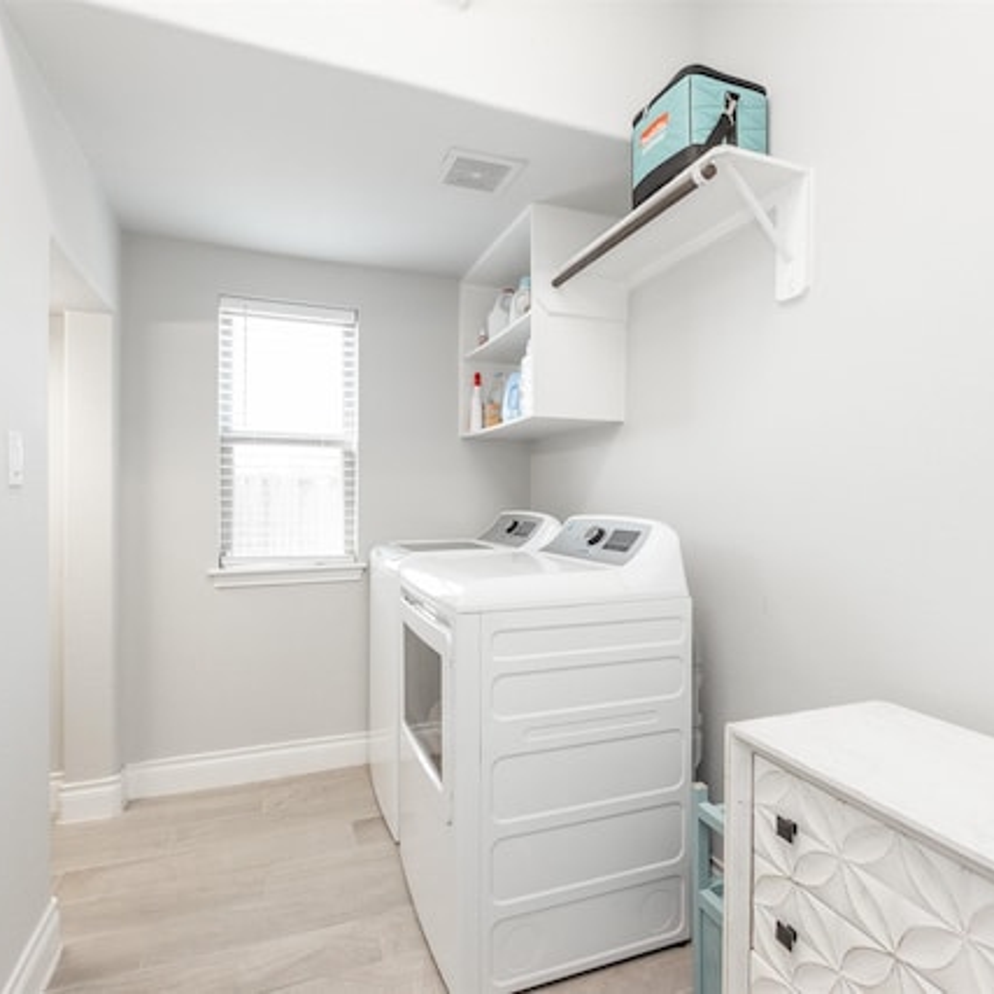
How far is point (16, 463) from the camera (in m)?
1.371
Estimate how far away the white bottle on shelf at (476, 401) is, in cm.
280.1
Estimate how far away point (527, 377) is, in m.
2.182
